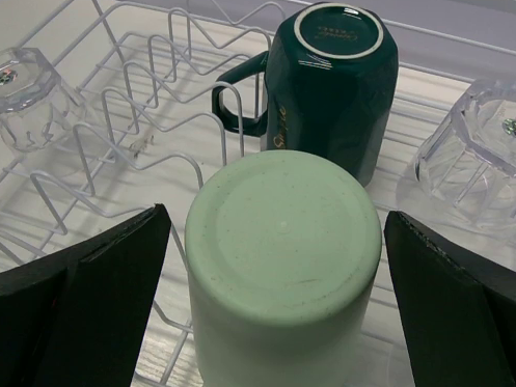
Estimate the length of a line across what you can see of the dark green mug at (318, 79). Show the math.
Actual size ≈ 8.4 cm
Edges: (254, 56), (389, 106)
Apparent size = √((389 - 254)² + (106 - 56)²) = 144 px
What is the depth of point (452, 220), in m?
0.300
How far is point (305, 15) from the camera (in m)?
0.215
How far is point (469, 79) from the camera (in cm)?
38.9
